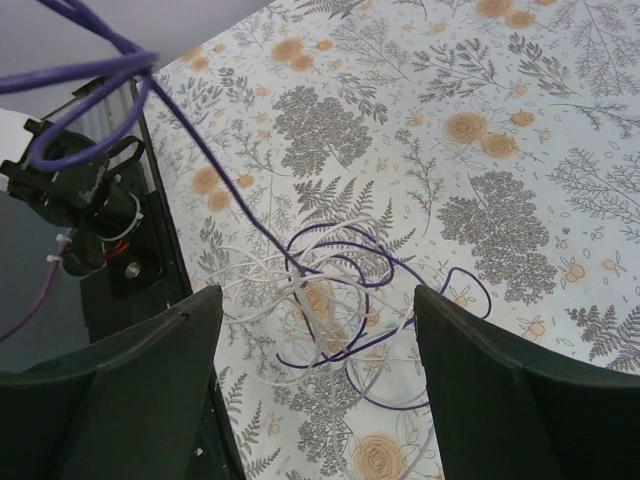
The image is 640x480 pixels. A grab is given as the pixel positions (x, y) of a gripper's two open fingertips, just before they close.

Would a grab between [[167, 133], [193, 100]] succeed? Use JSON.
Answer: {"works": true}

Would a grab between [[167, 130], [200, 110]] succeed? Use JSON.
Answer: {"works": true}

